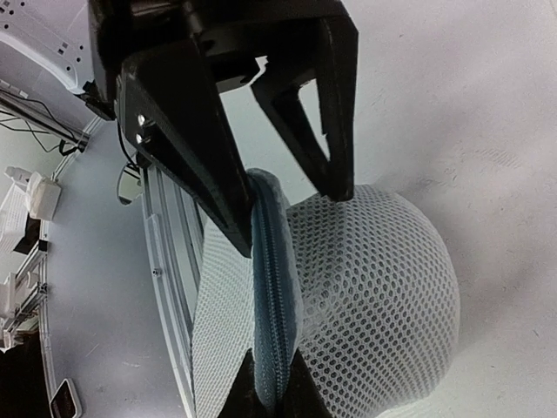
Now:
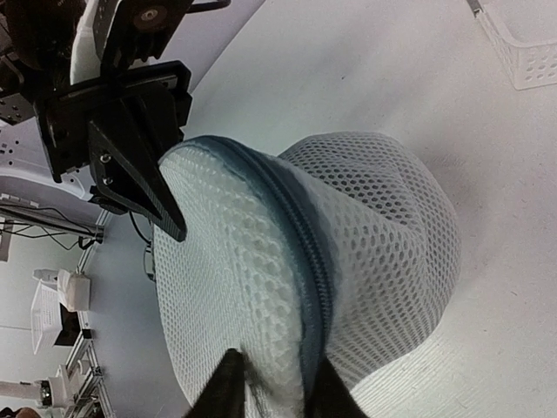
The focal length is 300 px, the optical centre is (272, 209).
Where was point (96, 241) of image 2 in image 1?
[77, 149]
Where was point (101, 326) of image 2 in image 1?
[59, 240]
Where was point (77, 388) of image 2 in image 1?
[20, 301]
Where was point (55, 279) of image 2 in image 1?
[26, 180]
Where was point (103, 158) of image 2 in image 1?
moved
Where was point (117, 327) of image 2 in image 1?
[73, 246]
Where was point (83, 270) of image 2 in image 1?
[58, 178]
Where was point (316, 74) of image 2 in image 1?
[370, 27]
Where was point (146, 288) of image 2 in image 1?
[114, 211]
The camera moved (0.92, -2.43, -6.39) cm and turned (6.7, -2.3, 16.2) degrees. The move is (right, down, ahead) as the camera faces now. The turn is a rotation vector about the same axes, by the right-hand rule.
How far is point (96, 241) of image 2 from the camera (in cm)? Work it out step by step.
Same point in image 1: (77, 149)
Lens distortion: too large to triangulate
Estimated depth ≈ 74.0 cm
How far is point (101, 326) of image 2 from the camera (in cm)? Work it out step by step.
Same point in image 1: (59, 240)
Lens distortion: too large to triangulate
Estimated depth ≈ 64.2 cm
